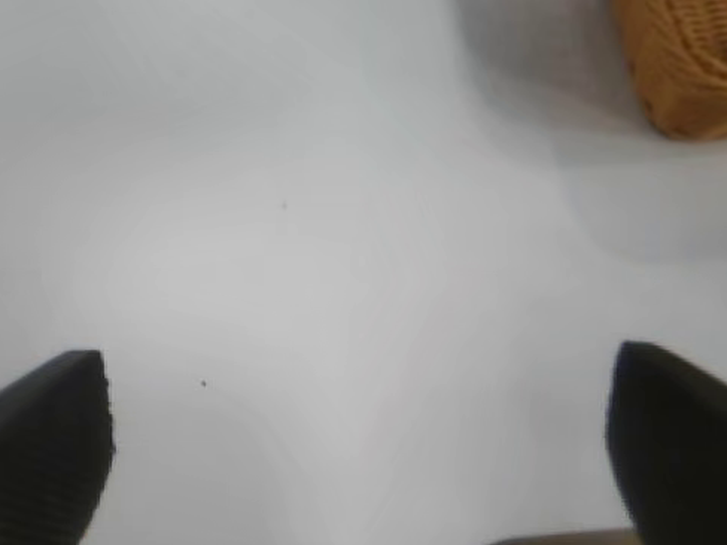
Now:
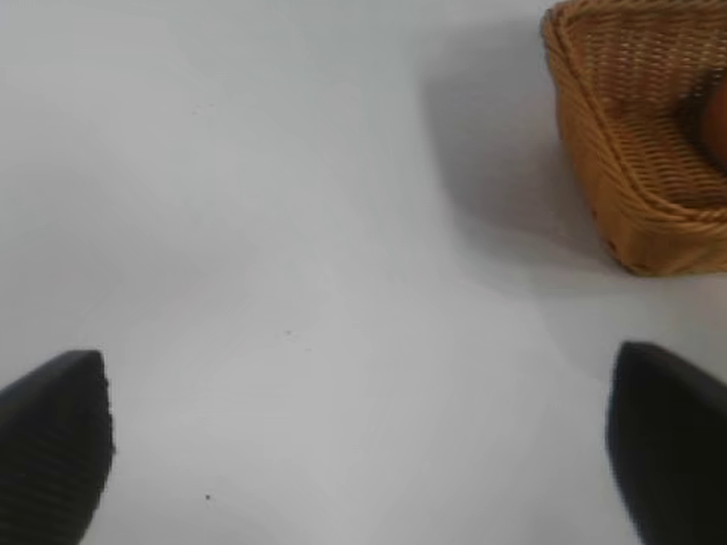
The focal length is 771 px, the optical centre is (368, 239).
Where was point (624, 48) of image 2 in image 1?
out of view
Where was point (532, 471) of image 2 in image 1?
[542, 353]
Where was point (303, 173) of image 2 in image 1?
[299, 11]
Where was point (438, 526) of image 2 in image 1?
[441, 409]
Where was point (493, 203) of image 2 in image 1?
[517, 50]
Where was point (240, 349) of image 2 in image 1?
[232, 219]
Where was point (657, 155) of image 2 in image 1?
out of view
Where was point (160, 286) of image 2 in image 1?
[141, 146]
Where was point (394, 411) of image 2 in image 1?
[397, 289]
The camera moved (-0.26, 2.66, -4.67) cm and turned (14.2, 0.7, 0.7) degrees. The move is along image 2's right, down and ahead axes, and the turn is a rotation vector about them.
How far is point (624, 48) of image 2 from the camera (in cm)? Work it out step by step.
Match in image 1: out of view, so can't triangulate
Depth ≈ 52.2 cm
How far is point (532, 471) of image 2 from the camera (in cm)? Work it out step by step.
Match in image 1: (542, 353)
Lens distortion: small
With the camera's turn undone = (542, 353) rotated by (-14.2, -0.7, -0.7) degrees = (547, 557)
Parallax in y = 557 - 471 = 86 px
Pixels from centre = 557 - 239 = 318 px
Depth = (focal length * move down - pixels from centre * move ahead) / parallax = (771 * 2.66 - 318 * (-4.67)) / 86 = (2050.86 - (-1485.06)) / 86 = 3535.92 / 86 = 41.1 cm
